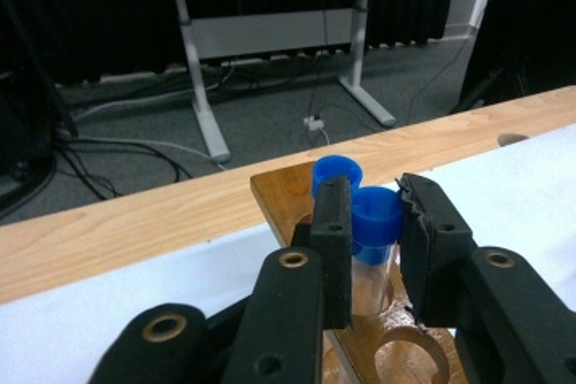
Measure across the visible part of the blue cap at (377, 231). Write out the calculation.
Actual span ~ 2.1 cm
Edge pixels: (377, 187), (377, 263)
Span in the image = 263 - 187 = 76 px
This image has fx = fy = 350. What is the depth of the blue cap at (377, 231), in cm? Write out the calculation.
Distance from the camera = focal length * actual span / span in the image = 350 * 2.1 / 76 = 9.7 cm
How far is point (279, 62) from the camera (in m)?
2.065
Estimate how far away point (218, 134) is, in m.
1.404
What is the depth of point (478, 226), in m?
0.273
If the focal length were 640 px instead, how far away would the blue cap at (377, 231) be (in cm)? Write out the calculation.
Distance from the camera = focal length * actual span / span in the image = 640 * 2.1 / 76 = 17.7 cm
